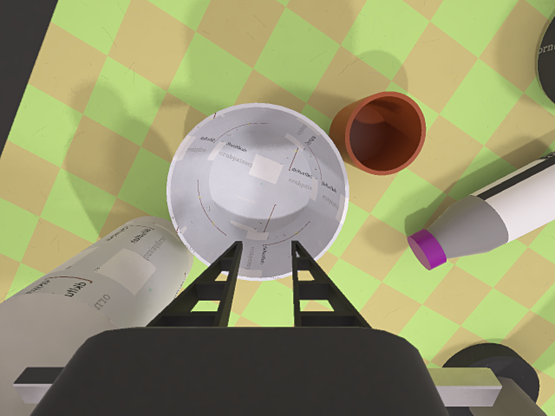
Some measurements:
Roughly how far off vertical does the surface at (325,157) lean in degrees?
13

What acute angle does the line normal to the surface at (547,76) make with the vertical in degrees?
90

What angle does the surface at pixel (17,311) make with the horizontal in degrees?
90

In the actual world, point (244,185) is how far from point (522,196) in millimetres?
200

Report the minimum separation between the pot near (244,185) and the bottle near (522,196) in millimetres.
71

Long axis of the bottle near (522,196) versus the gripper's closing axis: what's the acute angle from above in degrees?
28

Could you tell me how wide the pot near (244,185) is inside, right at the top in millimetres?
108

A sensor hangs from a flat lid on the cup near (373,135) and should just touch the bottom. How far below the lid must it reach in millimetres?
51

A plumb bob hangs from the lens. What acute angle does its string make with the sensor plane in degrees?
75

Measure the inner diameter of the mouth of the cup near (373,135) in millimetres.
44

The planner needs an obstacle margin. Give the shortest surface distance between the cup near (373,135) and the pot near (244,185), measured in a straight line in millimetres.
5

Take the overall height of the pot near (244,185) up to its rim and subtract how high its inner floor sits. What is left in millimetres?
53

